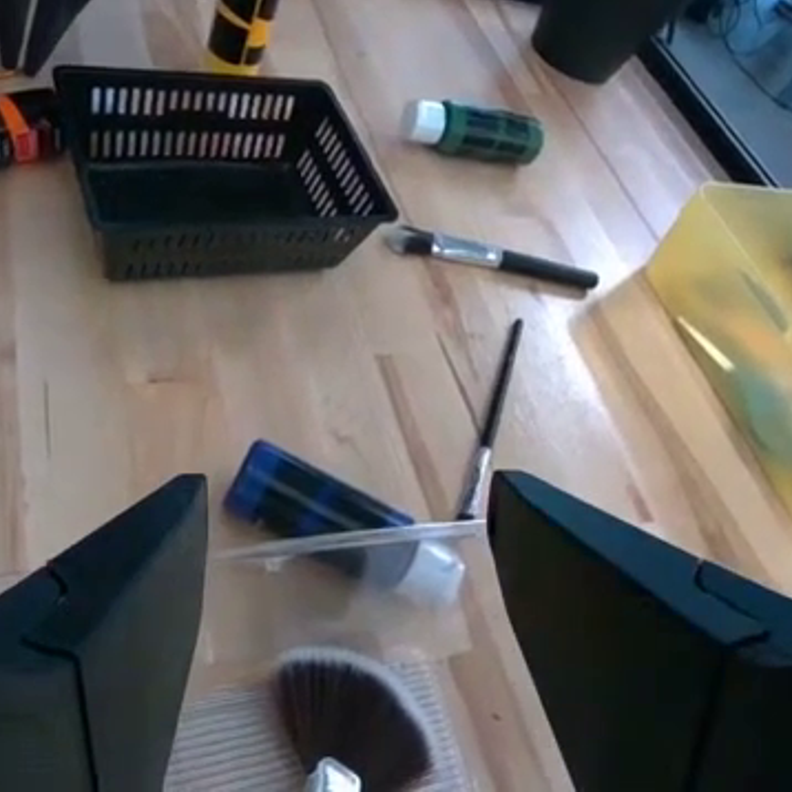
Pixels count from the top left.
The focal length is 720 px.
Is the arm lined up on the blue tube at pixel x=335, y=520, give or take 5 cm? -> Nope
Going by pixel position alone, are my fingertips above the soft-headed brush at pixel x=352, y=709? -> Yep.
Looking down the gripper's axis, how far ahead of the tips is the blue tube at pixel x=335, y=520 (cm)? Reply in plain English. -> 15.6 cm from the fingertips.
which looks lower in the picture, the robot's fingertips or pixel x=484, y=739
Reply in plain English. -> Pixel x=484, y=739 is lower in the picture.
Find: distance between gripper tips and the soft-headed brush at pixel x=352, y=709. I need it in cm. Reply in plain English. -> Close to 18.2 cm.
